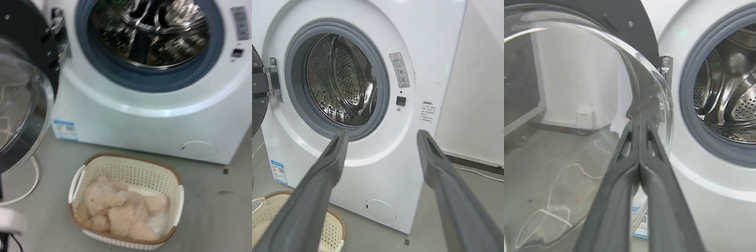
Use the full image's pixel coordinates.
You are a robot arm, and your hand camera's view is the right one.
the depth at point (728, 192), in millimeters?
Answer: About 523 mm.
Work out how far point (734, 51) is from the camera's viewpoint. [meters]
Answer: About 0.718 m.
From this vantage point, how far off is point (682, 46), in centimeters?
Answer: About 42.4 cm.
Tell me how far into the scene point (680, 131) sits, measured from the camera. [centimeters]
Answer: About 50.1 cm.
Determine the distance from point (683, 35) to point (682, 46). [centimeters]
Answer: About 2.0 cm.
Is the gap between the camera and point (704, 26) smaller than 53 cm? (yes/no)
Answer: Yes.
